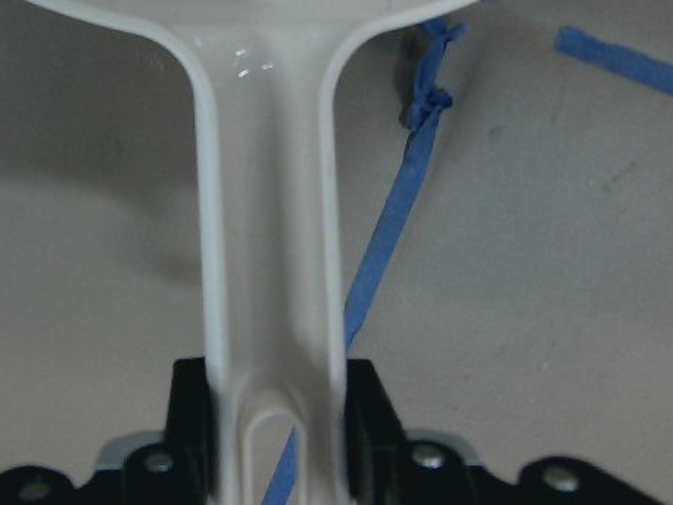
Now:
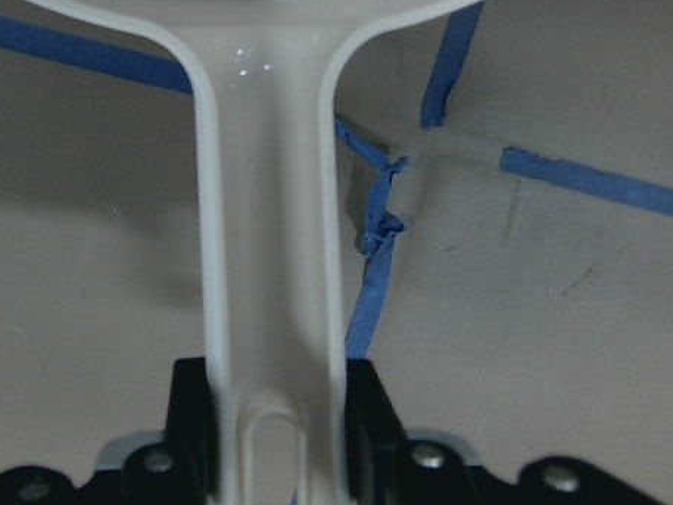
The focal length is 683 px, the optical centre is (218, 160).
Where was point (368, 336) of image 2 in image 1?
[403, 216]
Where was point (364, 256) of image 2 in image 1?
[408, 131]
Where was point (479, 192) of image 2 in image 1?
[530, 72]
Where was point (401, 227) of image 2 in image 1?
[448, 101]
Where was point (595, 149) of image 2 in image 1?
[652, 36]
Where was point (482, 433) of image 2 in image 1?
[509, 325]
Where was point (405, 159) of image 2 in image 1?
[462, 27]
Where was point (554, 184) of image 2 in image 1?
[607, 70]
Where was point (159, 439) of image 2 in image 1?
on the gripper
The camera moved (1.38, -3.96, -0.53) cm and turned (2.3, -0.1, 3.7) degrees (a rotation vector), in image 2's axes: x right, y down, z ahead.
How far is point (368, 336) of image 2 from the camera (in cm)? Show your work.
In image 1: (403, 216)
Lens distortion: small
Corrected for the turn = (403, 216) rotated by (-2.3, 0.1, -3.7) degrees = (409, 232)
Shift in y = 232 − 336 = -104 px
Pixels from centre = 232 − 160 = 72 px
Depth = (focal length × move down − pixels from centre × move ahead) ÷ shift = (683 × (-3.96) − 72 × (-0.53)) ÷ (-104) = (-2704.68 − (-38.16)) ÷ (-104) = -2666.52 ÷ (-104) = 25.6 cm
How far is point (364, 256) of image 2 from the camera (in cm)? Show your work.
In image 1: (408, 131)
Lens distortion: small
Corrected for the turn = (408, 131) rotated by (-2.3, 0.1, -3.7) degrees = (408, 146)
Shift in y = 146 − 256 = -110 px
Pixels from centre = 146 − 160 = -14 px
Depth = (focal length × move down − pixels from centre × move ahead) ÷ shift = (683 × (-3.96) − (-14) × (-0.53)) ÷ (-110) = (-2704.68 − 7.42) ÷ (-110) = -2712.1 ÷ (-110) = 24.7 cm
